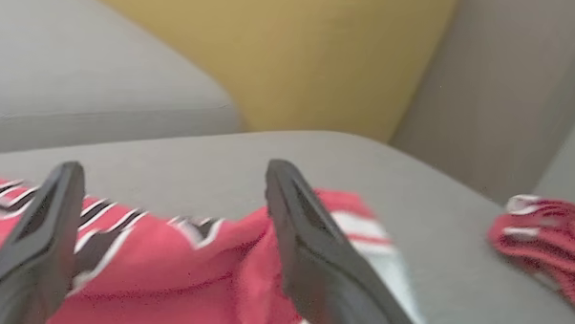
- point 231,267 or point 220,124 in front: point 231,267
- point 18,93 or point 537,319 farther away: point 18,93
- point 116,130 depth from viewpoint: 52.2 cm
